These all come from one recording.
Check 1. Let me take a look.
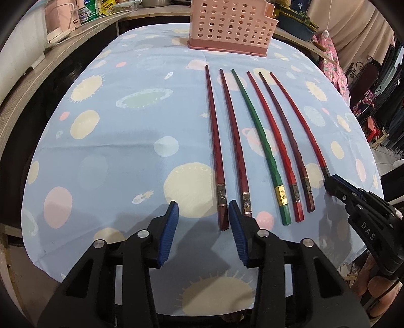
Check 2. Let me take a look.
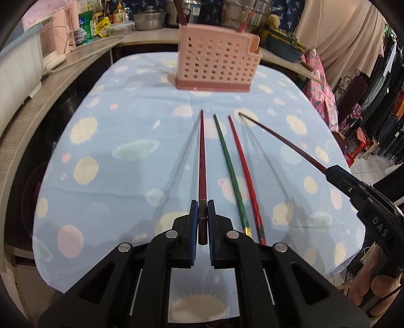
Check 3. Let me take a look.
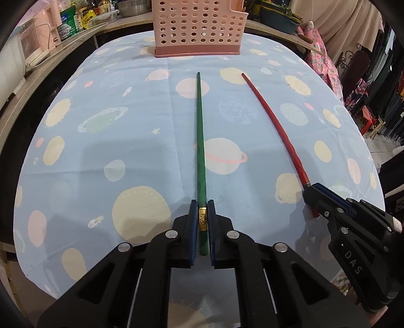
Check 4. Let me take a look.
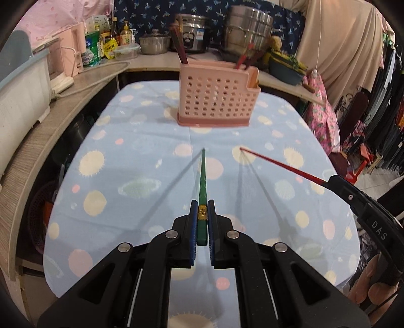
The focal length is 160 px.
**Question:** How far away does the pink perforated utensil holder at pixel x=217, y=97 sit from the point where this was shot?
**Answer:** around 30.8 cm

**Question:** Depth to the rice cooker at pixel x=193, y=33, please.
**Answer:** around 64.3 cm

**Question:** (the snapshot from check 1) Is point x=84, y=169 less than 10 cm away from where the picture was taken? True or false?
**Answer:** false

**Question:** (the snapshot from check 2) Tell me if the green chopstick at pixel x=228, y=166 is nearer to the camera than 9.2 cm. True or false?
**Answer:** false

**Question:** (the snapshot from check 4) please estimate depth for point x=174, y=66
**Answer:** around 56.0 cm

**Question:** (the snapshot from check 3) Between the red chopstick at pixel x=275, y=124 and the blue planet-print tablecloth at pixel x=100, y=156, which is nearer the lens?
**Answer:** the blue planet-print tablecloth

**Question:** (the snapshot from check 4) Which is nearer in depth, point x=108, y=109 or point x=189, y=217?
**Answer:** point x=189, y=217

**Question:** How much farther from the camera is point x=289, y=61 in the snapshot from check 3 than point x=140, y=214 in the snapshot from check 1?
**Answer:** 18.6 cm

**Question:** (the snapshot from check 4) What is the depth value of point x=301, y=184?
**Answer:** around 29.0 cm

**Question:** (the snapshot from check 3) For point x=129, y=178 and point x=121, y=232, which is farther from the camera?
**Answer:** point x=129, y=178

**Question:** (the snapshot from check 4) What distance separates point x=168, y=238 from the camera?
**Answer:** around 7.4 cm

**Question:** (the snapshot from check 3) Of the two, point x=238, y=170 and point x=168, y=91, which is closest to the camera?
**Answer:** point x=238, y=170

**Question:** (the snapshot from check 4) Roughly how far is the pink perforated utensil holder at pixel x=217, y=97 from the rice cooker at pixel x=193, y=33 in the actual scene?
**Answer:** around 68.6 cm

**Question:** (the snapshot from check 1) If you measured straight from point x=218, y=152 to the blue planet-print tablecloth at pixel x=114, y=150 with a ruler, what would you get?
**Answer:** around 10.8 cm

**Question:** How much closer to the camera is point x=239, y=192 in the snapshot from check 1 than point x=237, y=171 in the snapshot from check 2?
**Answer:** 8.5 cm

